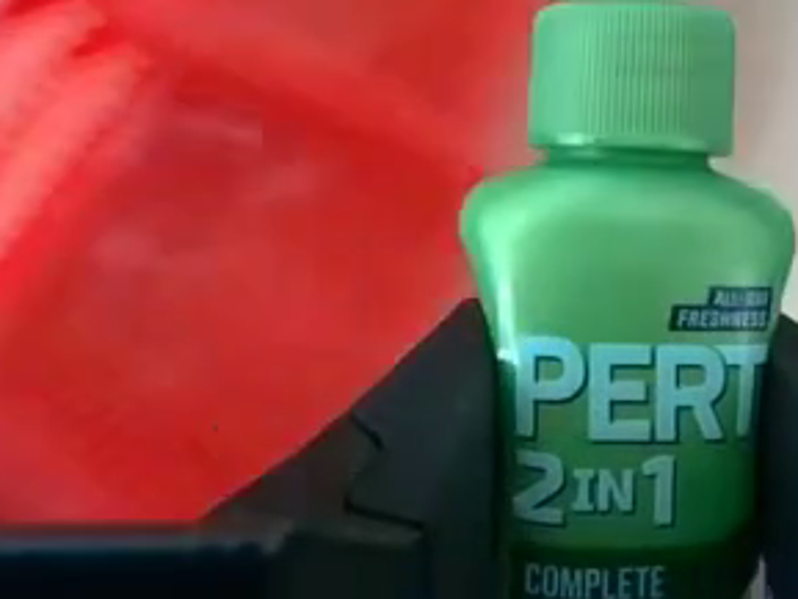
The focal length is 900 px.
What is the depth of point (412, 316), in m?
0.264
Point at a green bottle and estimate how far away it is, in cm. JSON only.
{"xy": [628, 249], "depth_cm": 8.5}
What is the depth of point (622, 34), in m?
0.091
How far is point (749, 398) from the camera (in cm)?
8.8
